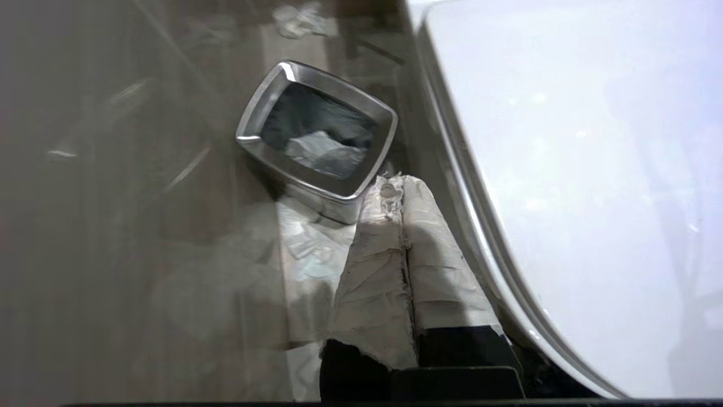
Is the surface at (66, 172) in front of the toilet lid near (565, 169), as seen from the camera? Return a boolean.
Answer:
True
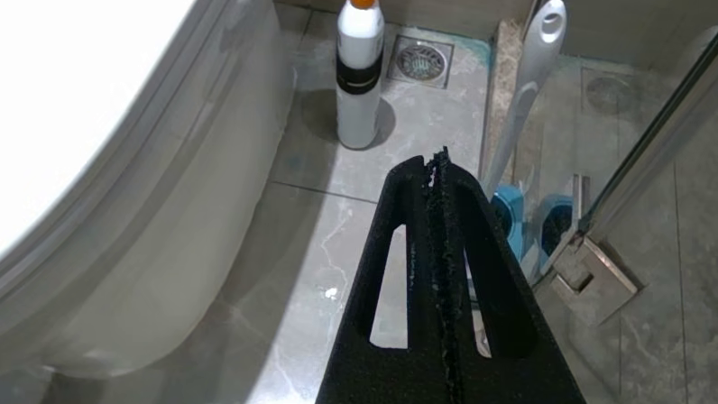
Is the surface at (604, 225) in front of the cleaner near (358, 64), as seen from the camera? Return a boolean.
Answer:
True
